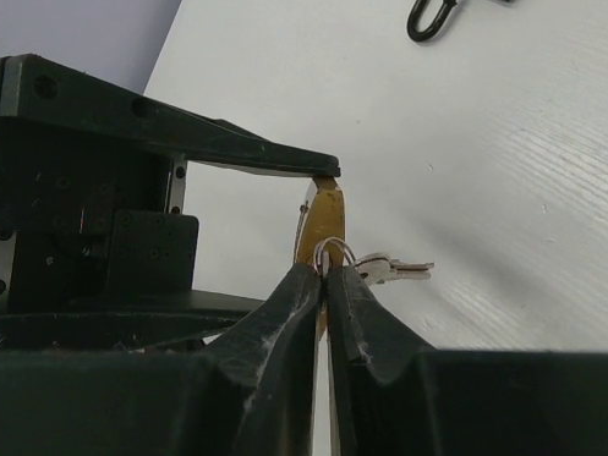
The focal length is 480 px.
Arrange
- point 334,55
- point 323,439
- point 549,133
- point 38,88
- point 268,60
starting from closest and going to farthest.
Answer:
point 38,88 → point 549,133 → point 323,439 → point 334,55 → point 268,60

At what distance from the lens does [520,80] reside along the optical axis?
0.330m

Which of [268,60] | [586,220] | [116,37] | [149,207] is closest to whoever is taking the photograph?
[149,207]

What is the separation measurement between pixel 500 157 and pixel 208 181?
0.359m

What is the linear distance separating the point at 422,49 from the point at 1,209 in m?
0.333

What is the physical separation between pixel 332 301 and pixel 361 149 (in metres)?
0.333

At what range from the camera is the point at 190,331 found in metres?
0.191

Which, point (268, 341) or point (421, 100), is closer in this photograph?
point (268, 341)

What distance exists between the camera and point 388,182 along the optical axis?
1.317ft

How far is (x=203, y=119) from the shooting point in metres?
0.195

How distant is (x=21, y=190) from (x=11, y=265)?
2.9 cm

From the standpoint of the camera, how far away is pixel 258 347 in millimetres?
80

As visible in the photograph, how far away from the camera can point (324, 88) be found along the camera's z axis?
468 millimetres

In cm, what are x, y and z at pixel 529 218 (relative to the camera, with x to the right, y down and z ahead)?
(15.3, -0.7, 31.7)

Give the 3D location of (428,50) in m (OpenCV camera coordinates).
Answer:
(0.103, -0.147, 0.387)

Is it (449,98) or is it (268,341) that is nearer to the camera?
(268,341)

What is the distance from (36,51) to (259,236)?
426mm

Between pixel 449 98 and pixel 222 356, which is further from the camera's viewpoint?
pixel 449 98

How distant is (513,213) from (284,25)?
1.102ft

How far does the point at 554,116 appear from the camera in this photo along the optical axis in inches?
12.25

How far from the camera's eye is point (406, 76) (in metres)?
0.400

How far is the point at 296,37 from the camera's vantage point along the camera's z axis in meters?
0.505

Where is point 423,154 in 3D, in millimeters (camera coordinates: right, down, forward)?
(97, -59, 380)
